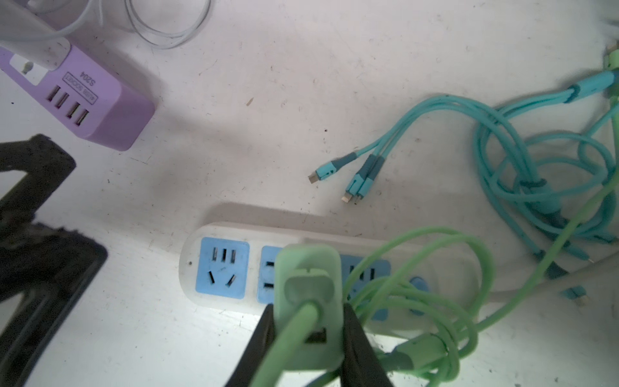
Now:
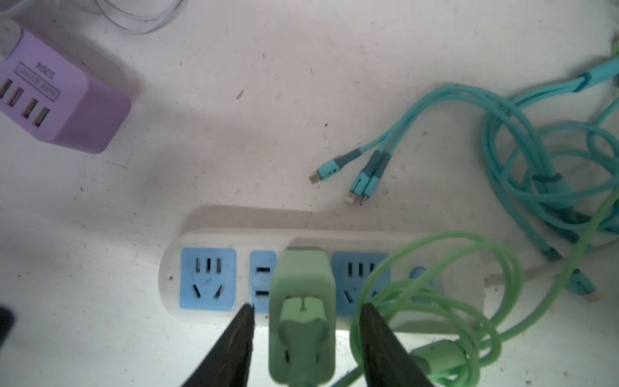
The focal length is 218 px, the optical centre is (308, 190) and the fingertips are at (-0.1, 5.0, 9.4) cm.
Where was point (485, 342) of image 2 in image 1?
[462, 334]
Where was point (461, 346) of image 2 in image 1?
[442, 339]
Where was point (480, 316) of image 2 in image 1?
[457, 309]
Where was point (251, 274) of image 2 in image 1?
[261, 267]
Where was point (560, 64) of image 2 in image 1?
[551, 77]
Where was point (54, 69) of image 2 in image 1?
[95, 77]
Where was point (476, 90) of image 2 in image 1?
[466, 101]
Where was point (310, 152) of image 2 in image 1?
[310, 154]
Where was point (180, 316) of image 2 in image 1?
[195, 298]
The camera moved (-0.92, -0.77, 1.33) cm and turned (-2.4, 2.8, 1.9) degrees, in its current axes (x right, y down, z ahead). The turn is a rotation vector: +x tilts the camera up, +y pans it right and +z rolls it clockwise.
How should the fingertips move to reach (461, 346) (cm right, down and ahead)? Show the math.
In image 1: (442, 339)
Lens distortion: small
Without the rotation = (442, 339) rotated by (2.4, -2.8, -1.9) degrees = (429, 318)
Shift in x = 429 - 461 = -32 px
Pixels from centre = 429 - 308 = 121 px
Depth = (focal length * move right - pixels from centre * move ahead) / shift = (218 * (-0.92) - 121 * 1.33) / (-32) = (-200.56 - 160.93) / (-32) = -361.49 / (-32) = 11.3 cm
Right of the camera: about 8.0 cm
Down from the camera: about 7.6 cm
From the fingertips = (right, down, depth) - fingertips = (8.0, 7.6, 11.3) - (-0.1, 5.0, 9.4) = (8.1, 2.6, 1.9) cm
Would the fingertips close on that exact spot? no
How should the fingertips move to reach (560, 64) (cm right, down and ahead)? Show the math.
In image 1: (551, 77)
Lens distortion: small
Without the rotation = (551, 77) rotated by (2.4, -2.8, -1.9) degrees = (530, 64)
Shift in x = 530 - 560 = -30 px
Pixels from centre = 530 - 308 = 222 px
Depth = (focal length * move right - pixels from centre * move ahead) / shift = (218 * (-0.92) - 222 * 1.33) / (-30) = (-200.56 - 295.26) / (-30) = -495.82 / (-30) = 16.5 cm
Right of the camera: about 19.2 cm
Down from the camera: about -8.9 cm
From the fingertips = (right, down, depth) - fingertips = (19.2, -8.9, 16.5) - (-0.1, 5.0, 9.4) = (19.3, -13.9, 7.1) cm
Would the fingertips close on that exact spot? no
